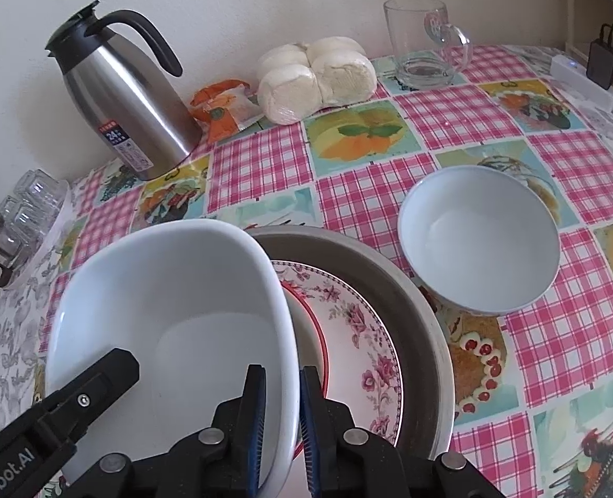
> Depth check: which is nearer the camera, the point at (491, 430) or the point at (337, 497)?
the point at (337, 497)
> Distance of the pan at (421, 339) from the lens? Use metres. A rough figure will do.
0.16 m
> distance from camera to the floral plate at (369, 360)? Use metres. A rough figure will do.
0.17 m
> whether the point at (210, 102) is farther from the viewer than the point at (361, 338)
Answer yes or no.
yes
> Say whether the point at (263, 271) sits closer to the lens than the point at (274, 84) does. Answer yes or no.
yes
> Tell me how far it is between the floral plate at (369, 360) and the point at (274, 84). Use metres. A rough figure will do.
0.31 m
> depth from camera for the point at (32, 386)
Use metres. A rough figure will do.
0.29 m
